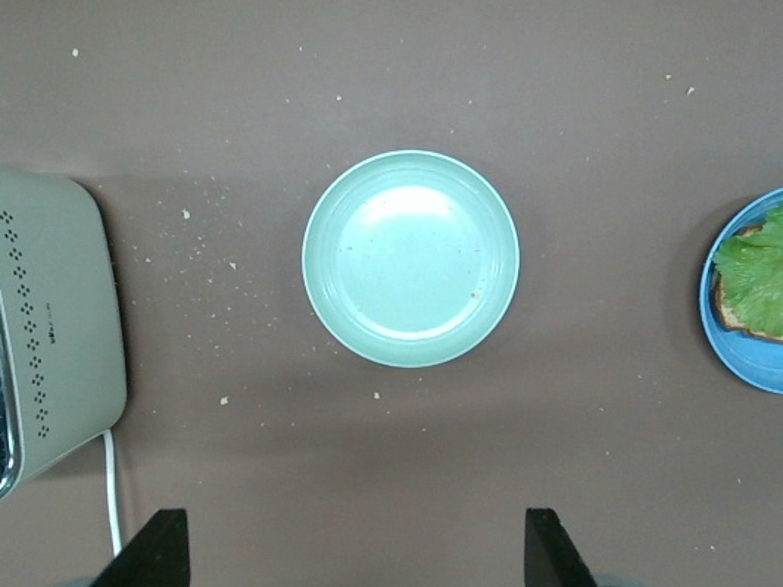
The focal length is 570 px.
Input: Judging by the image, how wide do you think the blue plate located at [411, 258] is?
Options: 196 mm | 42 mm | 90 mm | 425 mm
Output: 196 mm
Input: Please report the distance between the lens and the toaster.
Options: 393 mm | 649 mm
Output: 393 mm
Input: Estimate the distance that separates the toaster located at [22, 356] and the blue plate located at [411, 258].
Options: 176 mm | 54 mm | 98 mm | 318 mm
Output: 318 mm
